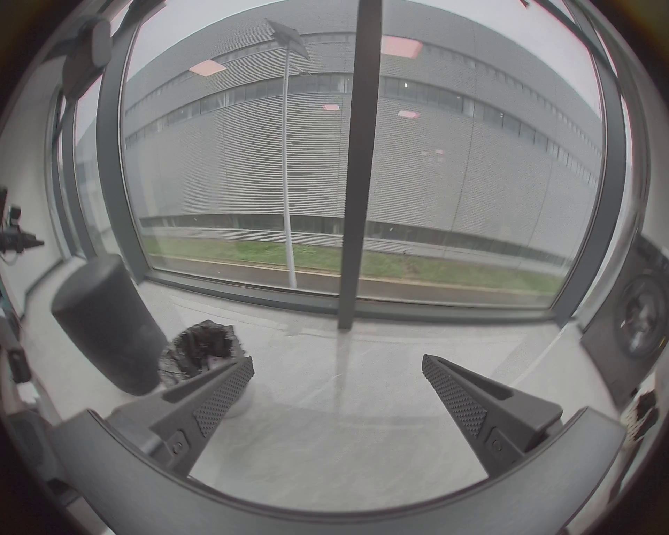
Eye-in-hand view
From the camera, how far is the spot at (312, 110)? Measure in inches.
Maybe 20 inches.
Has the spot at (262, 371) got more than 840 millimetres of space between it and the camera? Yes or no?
No.
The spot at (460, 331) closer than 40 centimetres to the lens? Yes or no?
No.
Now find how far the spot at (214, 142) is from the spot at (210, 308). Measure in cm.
It's about 78 centimetres.
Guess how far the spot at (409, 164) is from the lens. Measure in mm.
The spot at (409, 164) sits about 551 millimetres away.
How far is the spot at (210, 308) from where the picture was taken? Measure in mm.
Roughly 818 millimetres from the viewpoint.
